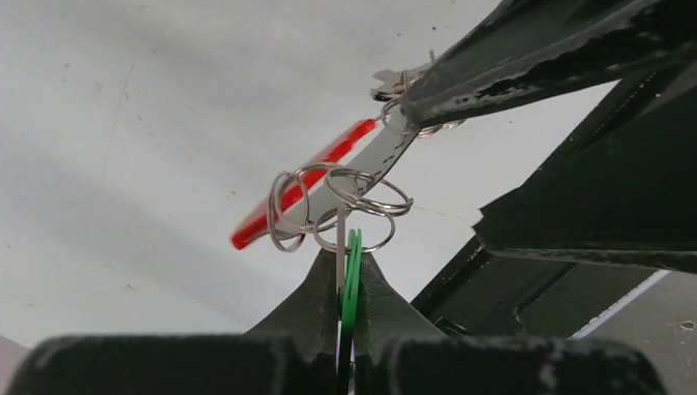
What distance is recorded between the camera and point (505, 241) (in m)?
0.109

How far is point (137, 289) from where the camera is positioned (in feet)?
1.505

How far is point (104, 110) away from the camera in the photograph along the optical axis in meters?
0.368

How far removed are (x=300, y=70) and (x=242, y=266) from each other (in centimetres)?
19.9

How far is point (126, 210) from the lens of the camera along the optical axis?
1.358ft

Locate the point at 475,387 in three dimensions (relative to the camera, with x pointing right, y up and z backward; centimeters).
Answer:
(0.9, -1.3, -3.1)

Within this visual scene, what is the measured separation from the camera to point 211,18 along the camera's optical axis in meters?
0.324

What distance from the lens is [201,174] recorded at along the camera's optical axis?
1.269ft

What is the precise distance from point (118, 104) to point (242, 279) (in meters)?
0.192

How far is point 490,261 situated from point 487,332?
81 millimetres

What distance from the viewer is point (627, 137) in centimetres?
11.1

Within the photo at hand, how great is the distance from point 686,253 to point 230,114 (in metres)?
0.326

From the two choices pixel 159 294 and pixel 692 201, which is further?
pixel 159 294

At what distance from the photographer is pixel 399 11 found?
0.308 meters

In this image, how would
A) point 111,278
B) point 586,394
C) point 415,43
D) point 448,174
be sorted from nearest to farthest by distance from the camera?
point 586,394, point 415,43, point 448,174, point 111,278

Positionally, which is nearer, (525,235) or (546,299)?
(525,235)

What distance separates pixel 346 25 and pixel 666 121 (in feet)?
0.809

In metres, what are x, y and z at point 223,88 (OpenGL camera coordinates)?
(-0.098, 0.085, -0.348)

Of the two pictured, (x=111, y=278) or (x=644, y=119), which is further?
(x=111, y=278)

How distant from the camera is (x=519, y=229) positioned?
0.109 metres

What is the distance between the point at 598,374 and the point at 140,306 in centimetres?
51.1

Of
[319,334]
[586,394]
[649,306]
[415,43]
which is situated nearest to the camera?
[586,394]

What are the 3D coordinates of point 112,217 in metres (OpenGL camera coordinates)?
(-0.223, -0.019, -0.419)
